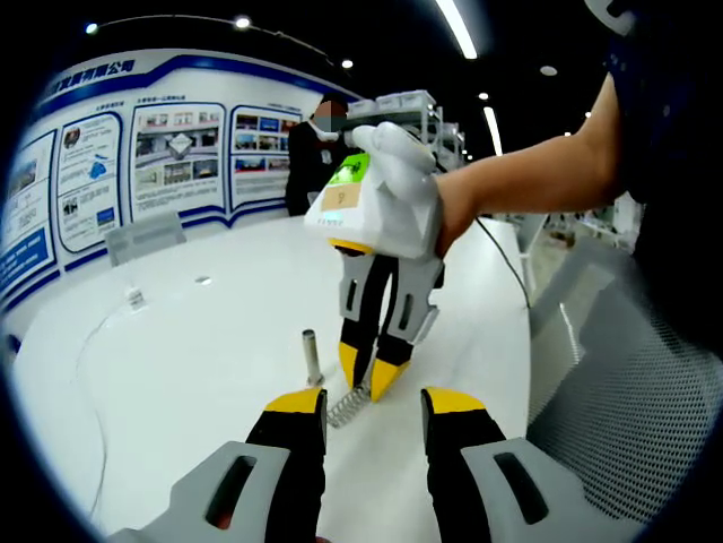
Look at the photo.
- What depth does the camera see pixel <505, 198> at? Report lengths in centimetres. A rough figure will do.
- about 18 cm
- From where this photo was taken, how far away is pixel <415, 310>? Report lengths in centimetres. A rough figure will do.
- about 17 cm
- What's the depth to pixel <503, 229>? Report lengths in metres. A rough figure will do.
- about 1.09 m
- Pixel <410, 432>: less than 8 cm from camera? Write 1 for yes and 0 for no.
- 0
